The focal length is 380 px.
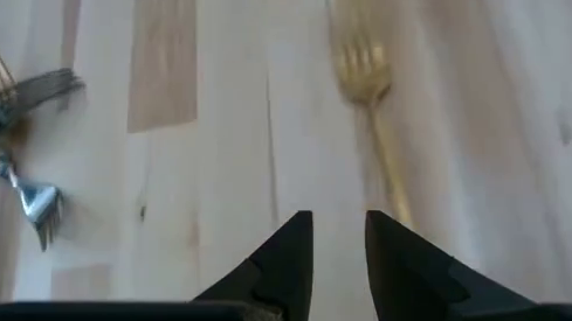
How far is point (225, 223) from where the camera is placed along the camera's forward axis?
0.200 meters

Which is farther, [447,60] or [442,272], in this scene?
[447,60]

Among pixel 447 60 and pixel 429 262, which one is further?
pixel 447 60

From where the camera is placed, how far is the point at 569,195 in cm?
16.0

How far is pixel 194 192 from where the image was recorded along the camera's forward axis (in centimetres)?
21.1

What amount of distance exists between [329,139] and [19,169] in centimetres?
20.2

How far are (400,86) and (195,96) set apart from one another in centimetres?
11.8

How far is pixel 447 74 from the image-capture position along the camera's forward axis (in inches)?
7.55

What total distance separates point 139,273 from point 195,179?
5.8 cm

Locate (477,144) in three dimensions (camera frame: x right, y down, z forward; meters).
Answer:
(0.092, -0.008, 0.177)

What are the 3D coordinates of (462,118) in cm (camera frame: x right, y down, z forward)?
(8.7, -2.1, 18.3)

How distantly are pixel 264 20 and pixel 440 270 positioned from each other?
20.0 cm

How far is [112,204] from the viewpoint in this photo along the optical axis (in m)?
0.223

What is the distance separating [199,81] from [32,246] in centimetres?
13.9

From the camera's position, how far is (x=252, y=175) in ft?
0.671

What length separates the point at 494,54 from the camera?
0.188 meters

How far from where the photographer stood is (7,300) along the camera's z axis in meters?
0.223

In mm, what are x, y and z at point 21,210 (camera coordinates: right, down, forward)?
(-163, 31, 240)

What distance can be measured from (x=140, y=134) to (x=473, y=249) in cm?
19.1

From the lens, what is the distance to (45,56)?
277 millimetres

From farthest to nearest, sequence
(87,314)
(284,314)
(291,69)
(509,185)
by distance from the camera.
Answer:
(291,69)
(509,185)
(284,314)
(87,314)

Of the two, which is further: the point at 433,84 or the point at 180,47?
the point at 180,47

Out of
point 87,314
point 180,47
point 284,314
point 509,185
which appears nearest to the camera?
point 87,314
